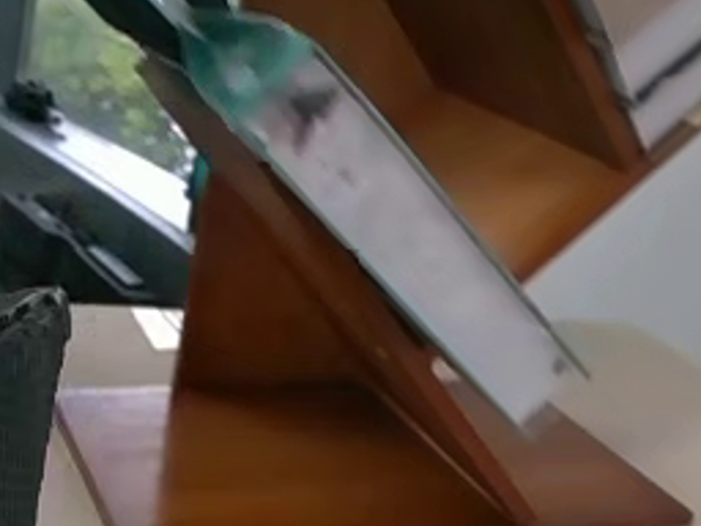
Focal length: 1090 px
For my depth test, please say which of the point at [529, 250] and the book at [351, 209] is the farther object.
The point at [529, 250].

For my depth test, please say which of the point at [622, 436] and the point at [193, 308] is the farther object.
The point at [622, 436].

For my depth test, please say which of the point at [149, 47] and the point at [439, 415] is the farther object.
The point at [439, 415].

